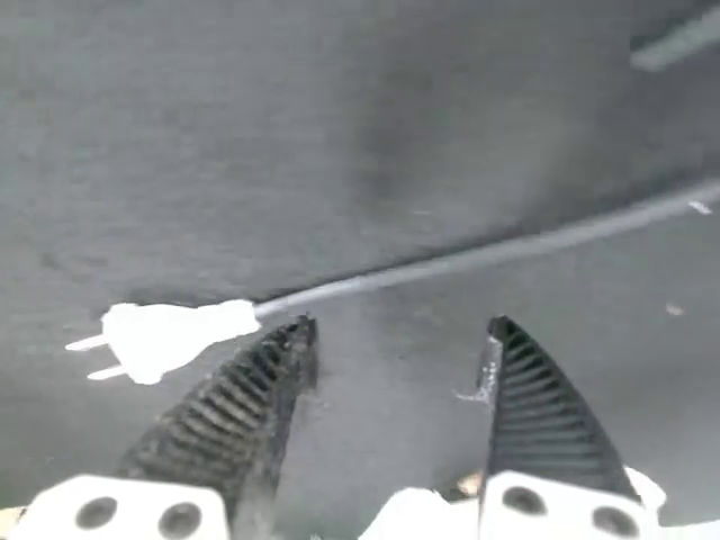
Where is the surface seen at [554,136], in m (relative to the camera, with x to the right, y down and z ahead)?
(0.048, -0.030, 0.124)

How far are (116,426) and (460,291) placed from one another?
0.135m

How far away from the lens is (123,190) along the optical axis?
13.1 cm

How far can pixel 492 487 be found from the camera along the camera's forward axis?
7.6 centimetres

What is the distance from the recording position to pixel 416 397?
18.2 cm

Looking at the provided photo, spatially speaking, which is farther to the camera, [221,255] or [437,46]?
[221,255]

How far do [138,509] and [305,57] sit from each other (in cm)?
9.1

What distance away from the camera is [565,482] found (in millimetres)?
79

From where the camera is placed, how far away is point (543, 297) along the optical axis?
155mm

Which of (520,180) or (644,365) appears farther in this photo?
(644,365)

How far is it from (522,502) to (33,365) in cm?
16.0

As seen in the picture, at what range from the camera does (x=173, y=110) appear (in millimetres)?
119

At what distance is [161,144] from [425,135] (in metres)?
0.064

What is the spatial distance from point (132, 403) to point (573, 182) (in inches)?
6.28

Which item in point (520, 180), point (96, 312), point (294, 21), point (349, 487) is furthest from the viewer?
point (349, 487)

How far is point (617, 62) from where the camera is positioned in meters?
0.114

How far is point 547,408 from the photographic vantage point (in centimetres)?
9.3

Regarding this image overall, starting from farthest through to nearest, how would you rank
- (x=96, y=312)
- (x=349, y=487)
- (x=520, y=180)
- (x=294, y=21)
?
1. (x=349, y=487)
2. (x=96, y=312)
3. (x=520, y=180)
4. (x=294, y=21)

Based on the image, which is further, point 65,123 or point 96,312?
point 96,312

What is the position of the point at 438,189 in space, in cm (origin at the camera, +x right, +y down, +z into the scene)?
(2.2, -1.9, 13.2)

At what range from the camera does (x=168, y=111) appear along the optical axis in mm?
119

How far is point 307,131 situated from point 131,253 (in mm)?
62

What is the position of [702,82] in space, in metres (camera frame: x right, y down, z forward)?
(0.080, -0.041, 0.117)
